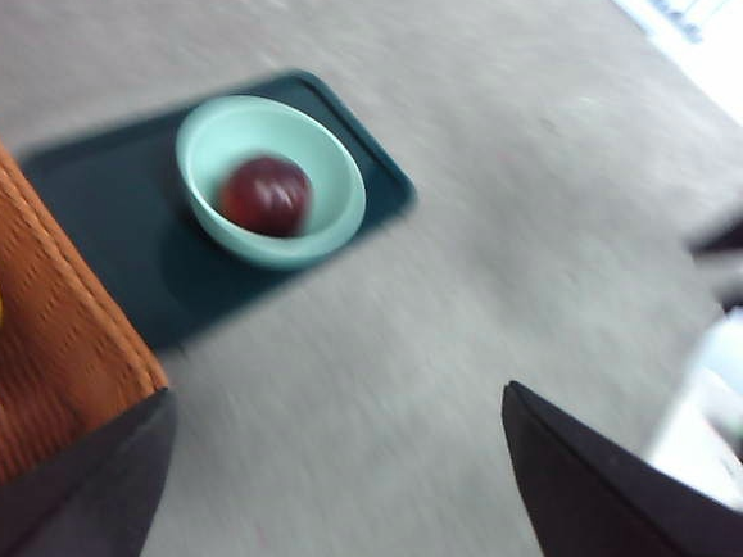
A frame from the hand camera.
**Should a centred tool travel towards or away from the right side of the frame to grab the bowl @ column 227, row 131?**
away from

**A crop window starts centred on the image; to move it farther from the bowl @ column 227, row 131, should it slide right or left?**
right

